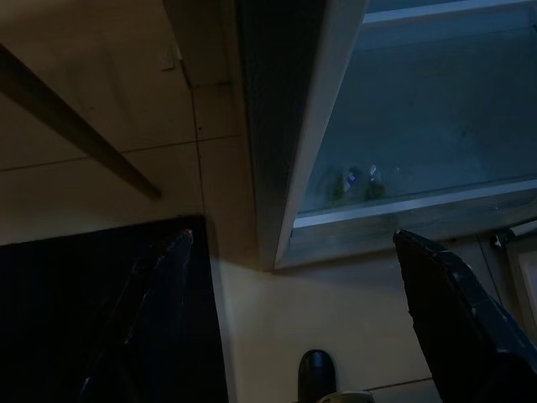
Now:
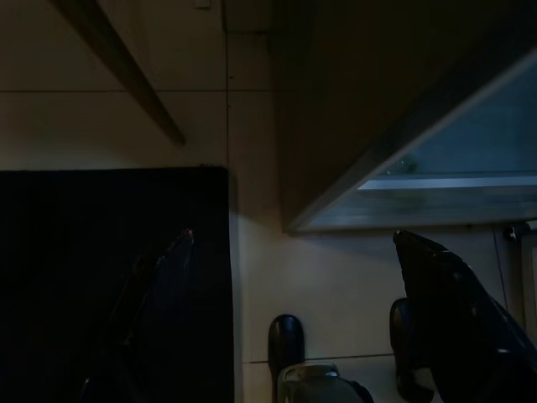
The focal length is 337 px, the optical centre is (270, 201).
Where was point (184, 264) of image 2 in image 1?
on the gripper
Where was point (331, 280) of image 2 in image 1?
[320, 313]
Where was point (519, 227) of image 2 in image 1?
[503, 234]
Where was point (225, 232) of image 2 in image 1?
[208, 279]
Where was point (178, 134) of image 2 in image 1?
[152, 190]
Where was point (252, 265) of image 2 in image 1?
[238, 309]
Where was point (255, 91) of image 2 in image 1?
[224, 137]
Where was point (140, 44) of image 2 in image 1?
[112, 110]
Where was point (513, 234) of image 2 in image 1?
[497, 243]
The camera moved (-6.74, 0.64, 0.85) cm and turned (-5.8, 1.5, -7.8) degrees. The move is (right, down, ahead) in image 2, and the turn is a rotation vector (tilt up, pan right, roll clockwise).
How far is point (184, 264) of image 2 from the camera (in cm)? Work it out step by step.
Same point in image 1: it moves with the camera, so can't triangulate
Depth ≈ 10.3 cm
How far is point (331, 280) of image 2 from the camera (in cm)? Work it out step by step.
Same point in image 1: (320, 313)
Lens distortion: small
With the camera's turn undone = (320, 313) rotated by (5.8, -1.5, 7.8) degrees = (297, 281)
Disparity in x = 297 - 331 = -34 px
Pixels from centre = 297 - 270 = 27 px
Depth = (focal length · move right - pixels from centre · move ahead) / disparity = (337 · (-6.74) - 27 · 0.85) / (-34) = (-2271.38 - 22.95) / (-34) = -2294.33 / (-34) = 67.5 cm
